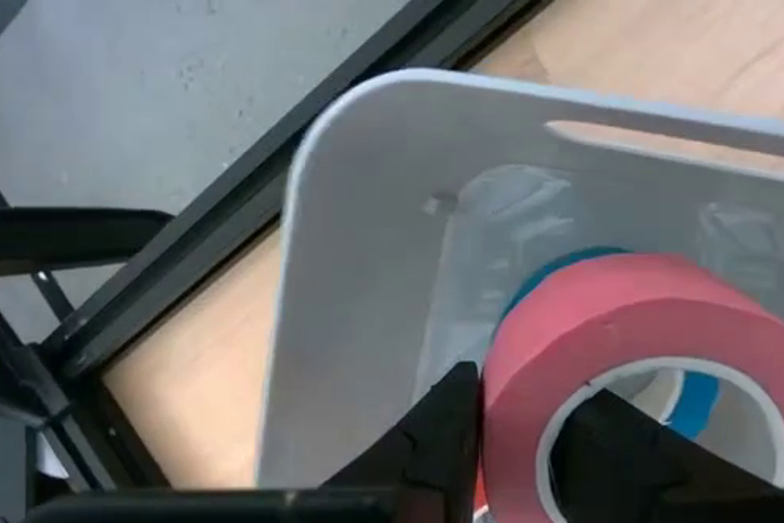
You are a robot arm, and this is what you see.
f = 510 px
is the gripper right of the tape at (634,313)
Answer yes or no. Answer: No.
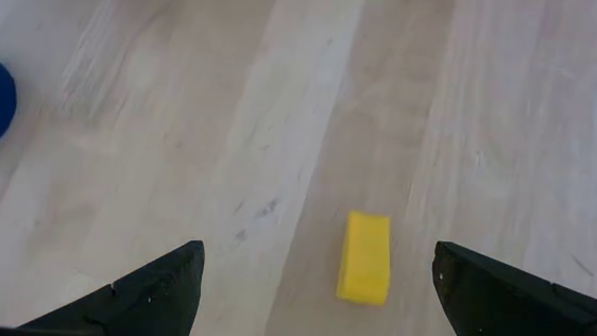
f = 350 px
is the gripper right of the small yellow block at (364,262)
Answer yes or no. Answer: No.
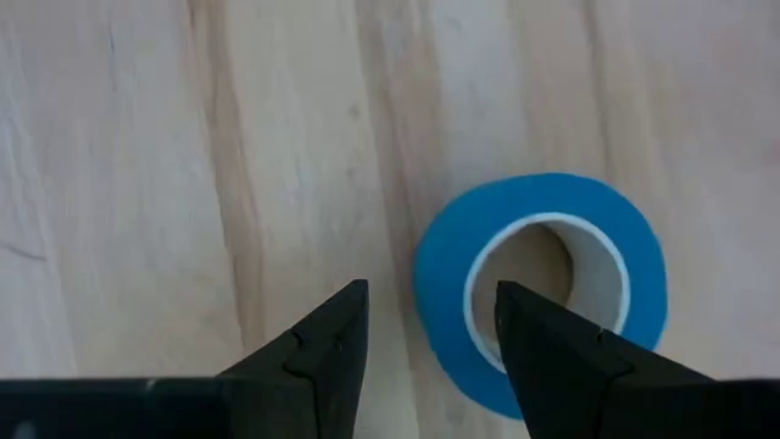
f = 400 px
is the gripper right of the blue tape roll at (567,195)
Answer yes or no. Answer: No.
